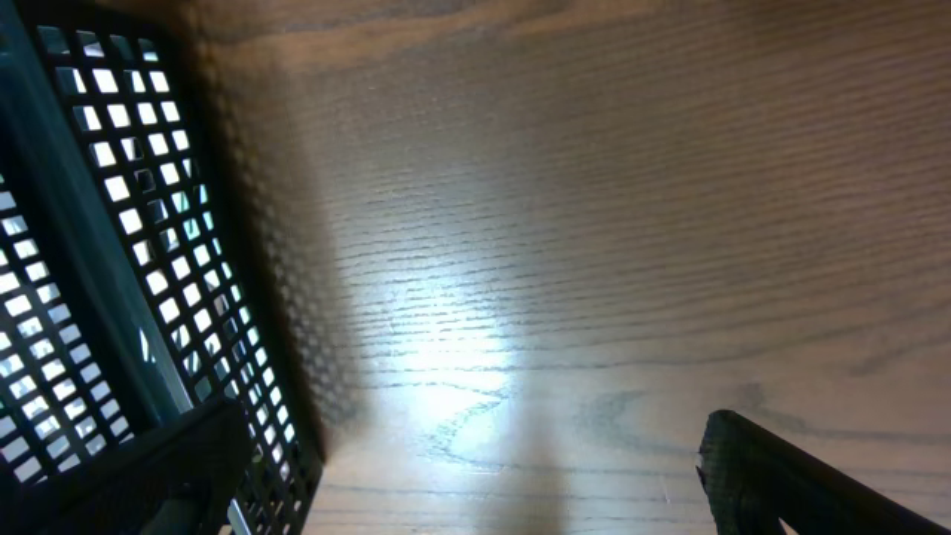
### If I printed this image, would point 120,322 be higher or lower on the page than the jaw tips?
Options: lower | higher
higher

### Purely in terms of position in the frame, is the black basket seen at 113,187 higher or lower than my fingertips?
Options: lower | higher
higher

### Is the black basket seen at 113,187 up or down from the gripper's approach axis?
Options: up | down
up

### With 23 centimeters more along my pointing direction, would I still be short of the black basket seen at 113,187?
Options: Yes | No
No

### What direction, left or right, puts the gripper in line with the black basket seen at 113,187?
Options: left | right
left

